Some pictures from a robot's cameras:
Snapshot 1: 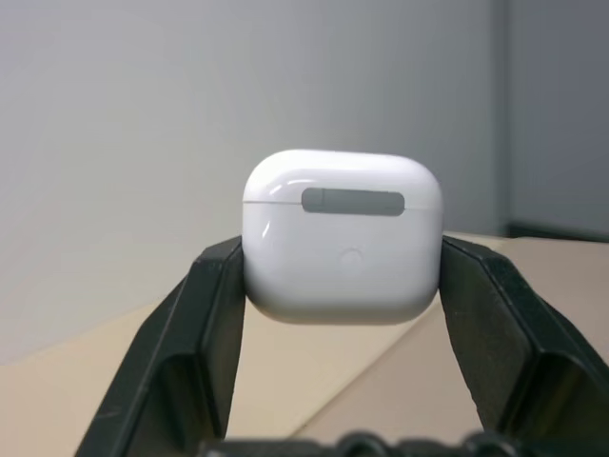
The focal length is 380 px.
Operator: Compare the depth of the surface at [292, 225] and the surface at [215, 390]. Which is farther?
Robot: That's the surface at [292, 225].
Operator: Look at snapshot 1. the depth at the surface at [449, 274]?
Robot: Approximately 8.9 cm.
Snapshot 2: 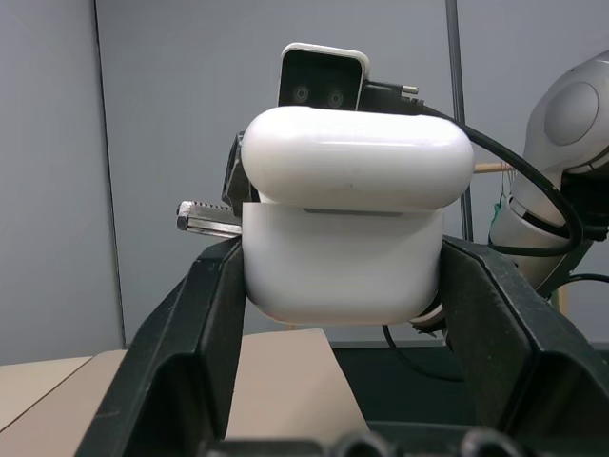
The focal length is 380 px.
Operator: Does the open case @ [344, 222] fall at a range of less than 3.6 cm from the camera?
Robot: no
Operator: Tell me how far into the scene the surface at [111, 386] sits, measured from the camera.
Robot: It's about 5.9 cm away.
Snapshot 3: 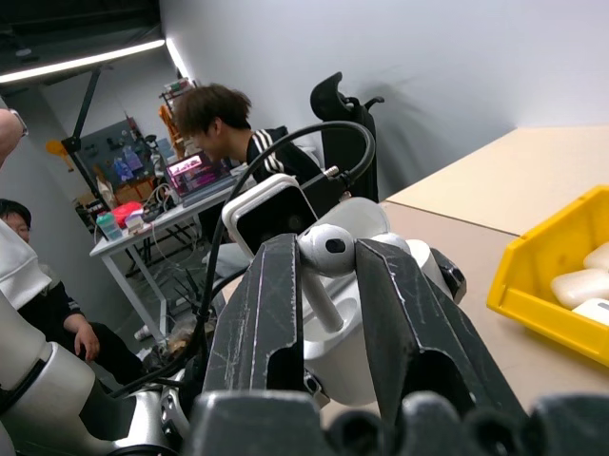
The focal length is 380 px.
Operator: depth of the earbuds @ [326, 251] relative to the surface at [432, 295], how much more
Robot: The earbuds @ [326, 251] sits 3.0 cm further back.
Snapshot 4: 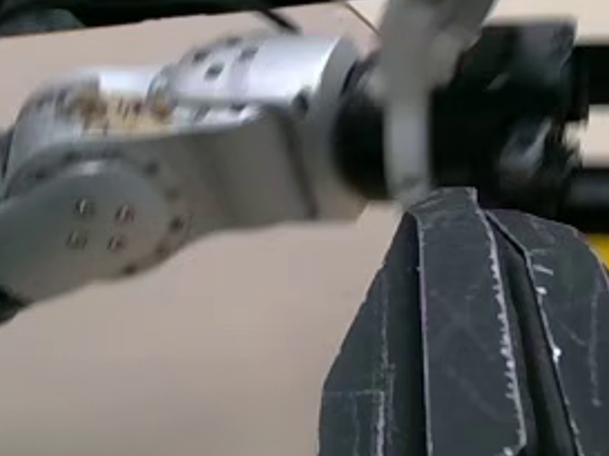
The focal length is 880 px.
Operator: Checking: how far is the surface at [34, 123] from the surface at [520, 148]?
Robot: Roughly 14.5 cm.
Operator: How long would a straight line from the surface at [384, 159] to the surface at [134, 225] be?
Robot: They're about 8.0 cm apart.
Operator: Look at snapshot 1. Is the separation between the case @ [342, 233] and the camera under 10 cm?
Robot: yes
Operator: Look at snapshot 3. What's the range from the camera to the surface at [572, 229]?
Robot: Looks like 36.0 cm.
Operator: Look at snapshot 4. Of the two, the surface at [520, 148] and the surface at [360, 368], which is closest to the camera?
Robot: The surface at [360, 368] is nearer the lens.
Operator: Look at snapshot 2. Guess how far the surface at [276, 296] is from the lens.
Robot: 9.0 cm, roughly.
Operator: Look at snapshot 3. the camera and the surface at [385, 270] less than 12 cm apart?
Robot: yes
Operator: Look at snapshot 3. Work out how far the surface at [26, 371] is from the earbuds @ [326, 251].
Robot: Roughly 24.0 cm in a straight line.
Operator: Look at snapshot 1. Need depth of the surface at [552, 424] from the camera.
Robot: 6.3 cm from the camera.
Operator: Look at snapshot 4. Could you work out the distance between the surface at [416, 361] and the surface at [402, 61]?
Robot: ~17.9 cm
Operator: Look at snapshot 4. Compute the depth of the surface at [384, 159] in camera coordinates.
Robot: The camera is 25.6 cm from the surface at [384, 159].
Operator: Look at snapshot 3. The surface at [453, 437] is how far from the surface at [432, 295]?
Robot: Around 2.7 cm.
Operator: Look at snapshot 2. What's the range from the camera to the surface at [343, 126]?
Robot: About 7.5 cm.
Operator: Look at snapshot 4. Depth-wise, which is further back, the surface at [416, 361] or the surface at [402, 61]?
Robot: It would be the surface at [402, 61].
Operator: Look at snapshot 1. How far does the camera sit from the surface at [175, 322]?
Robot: 6.3 cm, roughly.
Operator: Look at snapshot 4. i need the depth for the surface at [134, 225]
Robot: Estimated at 27.7 cm.
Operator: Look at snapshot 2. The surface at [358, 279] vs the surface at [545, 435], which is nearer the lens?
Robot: The surface at [545, 435] is nearer.
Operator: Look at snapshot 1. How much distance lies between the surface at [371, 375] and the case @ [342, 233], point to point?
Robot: 31.1 cm
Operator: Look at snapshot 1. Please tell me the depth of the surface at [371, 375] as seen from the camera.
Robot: 35.9 cm from the camera.
